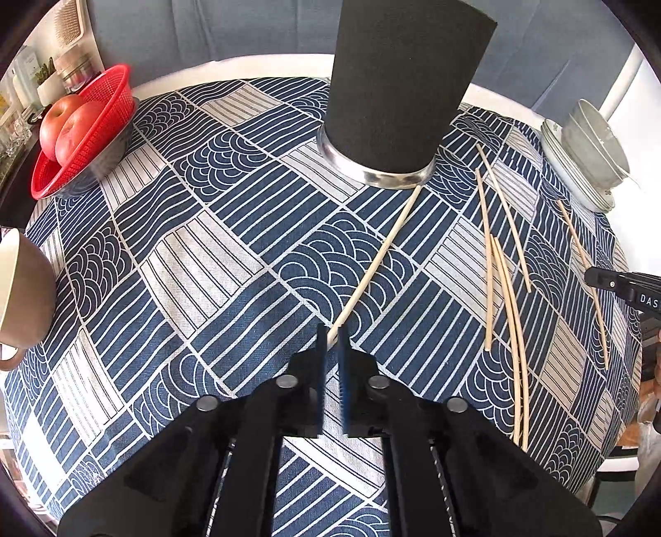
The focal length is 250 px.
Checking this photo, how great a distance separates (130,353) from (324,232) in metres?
0.17

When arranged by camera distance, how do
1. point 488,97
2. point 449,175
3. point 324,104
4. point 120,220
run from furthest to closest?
point 488,97, point 324,104, point 449,175, point 120,220

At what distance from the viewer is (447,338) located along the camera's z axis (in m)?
0.16

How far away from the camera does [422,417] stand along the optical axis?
0.199 ft

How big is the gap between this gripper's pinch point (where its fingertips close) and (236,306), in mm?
64

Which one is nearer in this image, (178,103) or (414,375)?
(414,375)

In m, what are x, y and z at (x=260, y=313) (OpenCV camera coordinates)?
(-0.043, 0.027, 0.152)

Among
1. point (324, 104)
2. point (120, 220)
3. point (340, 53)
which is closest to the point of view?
point (340, 53)

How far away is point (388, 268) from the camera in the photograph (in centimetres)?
17.5

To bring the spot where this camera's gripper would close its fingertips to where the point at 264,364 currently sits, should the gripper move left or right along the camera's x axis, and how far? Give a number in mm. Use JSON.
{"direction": "left", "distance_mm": 38}

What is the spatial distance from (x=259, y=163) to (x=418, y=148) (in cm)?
13.3

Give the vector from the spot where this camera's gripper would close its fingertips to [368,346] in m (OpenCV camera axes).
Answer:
(0.024, 0.013, 0.021)

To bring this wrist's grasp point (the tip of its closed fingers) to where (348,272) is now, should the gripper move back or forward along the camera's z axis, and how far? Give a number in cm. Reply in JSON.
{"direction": "forward", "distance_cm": 4.0}

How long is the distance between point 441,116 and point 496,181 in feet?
0.46

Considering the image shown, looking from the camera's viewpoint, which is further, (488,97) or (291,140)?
(488,97)

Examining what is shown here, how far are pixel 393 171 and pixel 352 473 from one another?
223 mm

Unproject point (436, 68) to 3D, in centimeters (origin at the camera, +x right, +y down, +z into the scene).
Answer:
(6.5, -12.1, 10.8)

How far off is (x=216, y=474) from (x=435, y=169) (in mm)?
271

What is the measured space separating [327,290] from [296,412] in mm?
99

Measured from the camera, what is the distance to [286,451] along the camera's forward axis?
0.394 ft

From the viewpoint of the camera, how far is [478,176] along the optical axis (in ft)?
0.74

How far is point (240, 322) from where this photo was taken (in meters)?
0.15

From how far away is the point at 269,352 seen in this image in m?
0.14

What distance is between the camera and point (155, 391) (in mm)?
122

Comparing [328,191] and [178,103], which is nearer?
[328,191]

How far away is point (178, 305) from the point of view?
0.484ft

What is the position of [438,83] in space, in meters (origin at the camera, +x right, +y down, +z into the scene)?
(0.069, -0.117, 0.118)
